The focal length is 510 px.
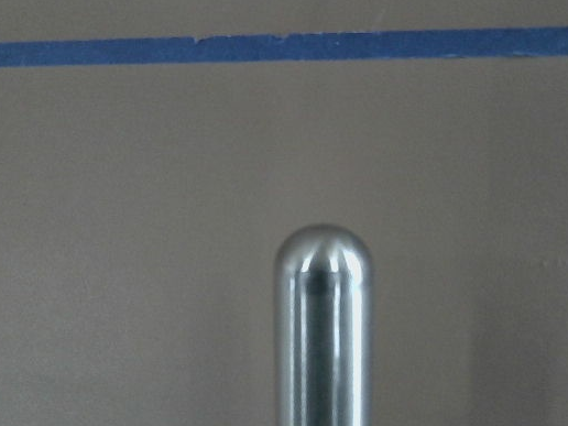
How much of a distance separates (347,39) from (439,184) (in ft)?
0.214

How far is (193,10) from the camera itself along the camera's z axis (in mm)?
194

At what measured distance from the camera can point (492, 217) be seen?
0.649 feet

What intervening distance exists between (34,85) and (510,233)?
0.660 feet

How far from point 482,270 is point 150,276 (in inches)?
5.55

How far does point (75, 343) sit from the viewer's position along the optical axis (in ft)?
0.806

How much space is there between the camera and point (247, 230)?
215 millimetres

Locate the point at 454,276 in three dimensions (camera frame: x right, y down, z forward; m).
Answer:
(0.069, 0.026, 0.207)

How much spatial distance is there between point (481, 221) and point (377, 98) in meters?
0.063

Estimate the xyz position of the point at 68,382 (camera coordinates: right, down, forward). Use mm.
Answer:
(-106, 84, 253)

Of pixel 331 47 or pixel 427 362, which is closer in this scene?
pixel 331 47

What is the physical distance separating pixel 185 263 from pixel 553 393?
165mm

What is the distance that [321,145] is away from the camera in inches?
7.89

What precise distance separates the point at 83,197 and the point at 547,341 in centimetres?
20.4

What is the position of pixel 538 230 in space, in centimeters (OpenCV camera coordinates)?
(9.8, 0.7, 19.7)

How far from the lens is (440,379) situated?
0.723 ft

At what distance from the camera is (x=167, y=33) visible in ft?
0.649

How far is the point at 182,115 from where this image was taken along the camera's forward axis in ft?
0.675

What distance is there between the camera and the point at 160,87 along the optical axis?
0.670 ft

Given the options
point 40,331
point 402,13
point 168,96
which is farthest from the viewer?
point 40,331

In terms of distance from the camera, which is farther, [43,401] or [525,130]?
[43,401]

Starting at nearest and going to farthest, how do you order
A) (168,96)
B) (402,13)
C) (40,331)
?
(402,13)
(168,96)
(40,331)
